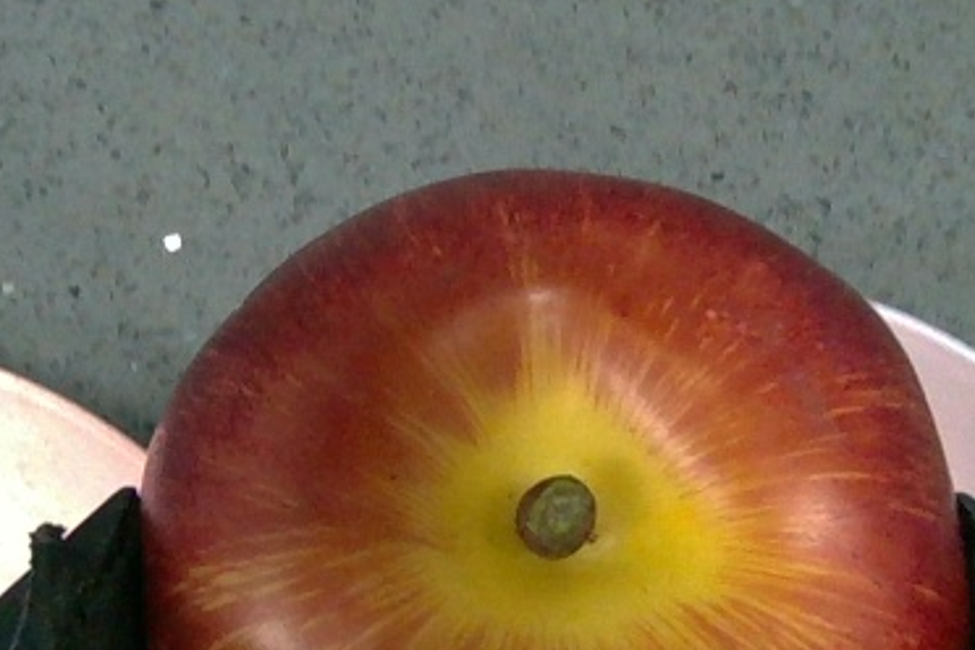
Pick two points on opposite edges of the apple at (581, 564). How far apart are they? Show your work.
True span ≈ 6.7 cm
Edges: (148, 564), (963, 564)
Span in the image = 963 - 148 = 815 px
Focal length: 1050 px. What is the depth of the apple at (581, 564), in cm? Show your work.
Distance = focal length * true span / span in the image = 1050 * 6.7 / 815 = 8.6 cm
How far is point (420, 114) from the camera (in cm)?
23.9
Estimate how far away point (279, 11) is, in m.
0.25
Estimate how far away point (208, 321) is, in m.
0.21
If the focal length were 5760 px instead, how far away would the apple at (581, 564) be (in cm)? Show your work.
Distance = focal length * true span / span in the image = 5760 * 6.7 / 815 = 47.4 cm
